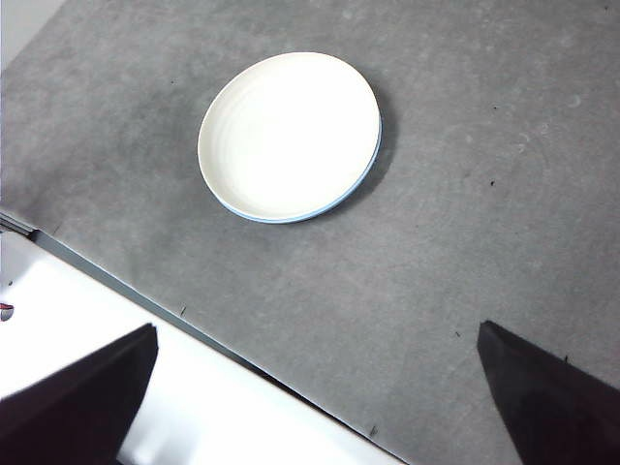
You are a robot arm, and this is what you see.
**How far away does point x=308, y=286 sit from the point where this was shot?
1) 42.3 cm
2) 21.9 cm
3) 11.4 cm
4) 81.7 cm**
1) 42.3 cm

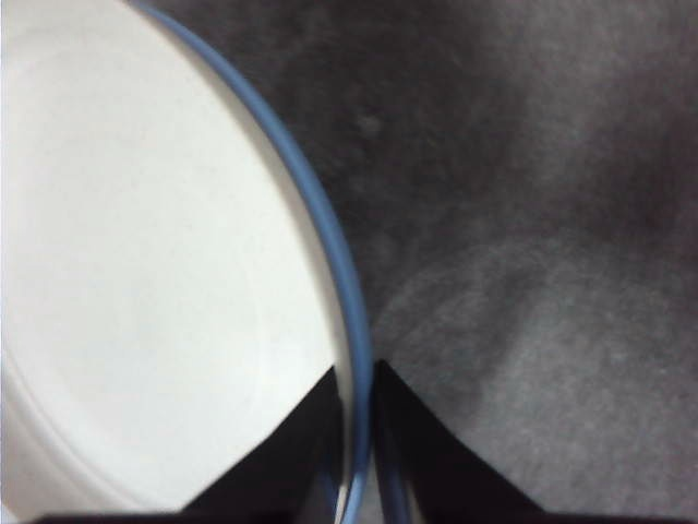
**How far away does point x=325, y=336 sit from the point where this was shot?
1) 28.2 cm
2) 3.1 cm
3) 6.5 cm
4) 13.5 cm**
4) 13.5 cm

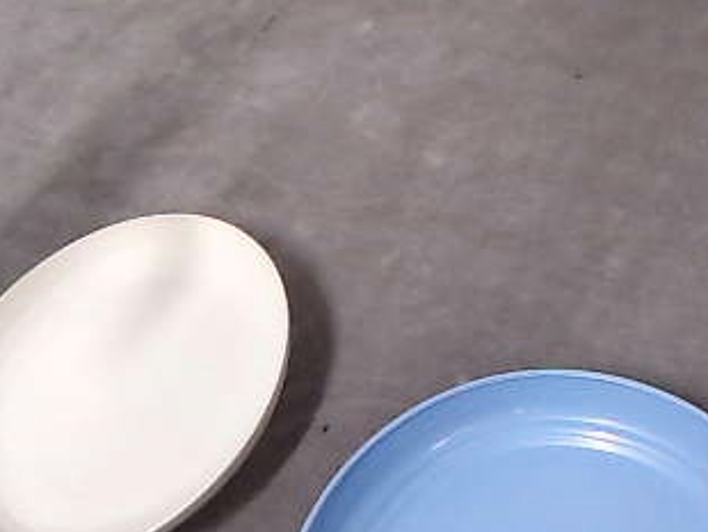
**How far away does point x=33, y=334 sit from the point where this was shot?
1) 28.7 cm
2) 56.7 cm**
2) 56.7 cm

